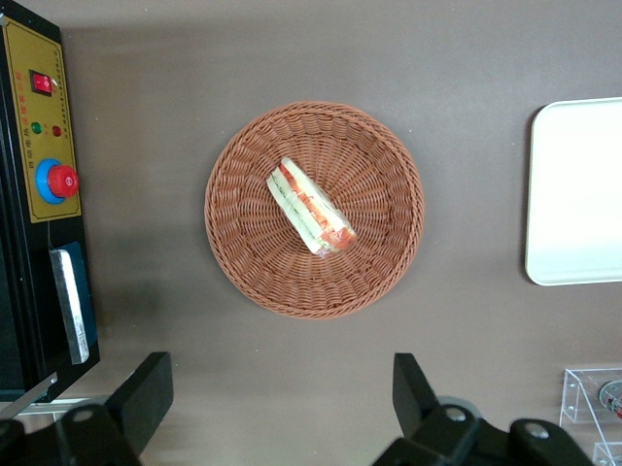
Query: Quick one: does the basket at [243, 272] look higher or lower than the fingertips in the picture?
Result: higher
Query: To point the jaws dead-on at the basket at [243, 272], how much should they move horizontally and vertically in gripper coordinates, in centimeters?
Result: left by 8.8cm and down by 6.1cm
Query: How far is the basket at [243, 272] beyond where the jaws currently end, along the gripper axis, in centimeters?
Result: 37.9cm
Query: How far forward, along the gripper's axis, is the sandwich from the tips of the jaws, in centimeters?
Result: 30.5cm
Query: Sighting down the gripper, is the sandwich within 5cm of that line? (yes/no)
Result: yes
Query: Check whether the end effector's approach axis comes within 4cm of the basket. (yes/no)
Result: no
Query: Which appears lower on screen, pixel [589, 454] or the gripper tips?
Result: pixel [589, 454]
